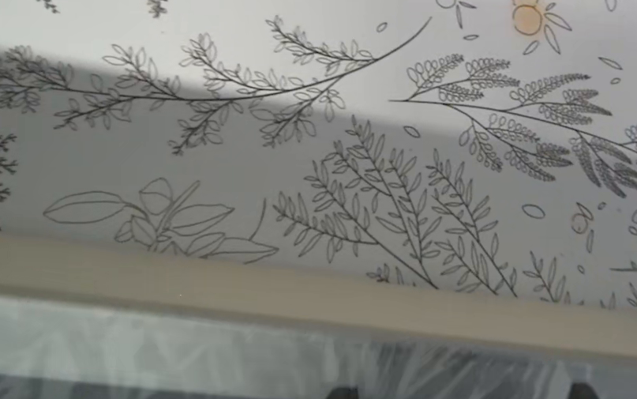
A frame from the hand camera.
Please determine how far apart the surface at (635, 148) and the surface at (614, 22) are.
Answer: 4.3 centimeters
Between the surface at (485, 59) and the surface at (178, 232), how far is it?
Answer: 10.8 centimeters
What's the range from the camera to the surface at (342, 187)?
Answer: 17.2 centimeters
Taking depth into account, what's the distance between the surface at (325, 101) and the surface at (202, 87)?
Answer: 3.7 centimeters
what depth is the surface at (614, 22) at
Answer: 16.6 centimeters
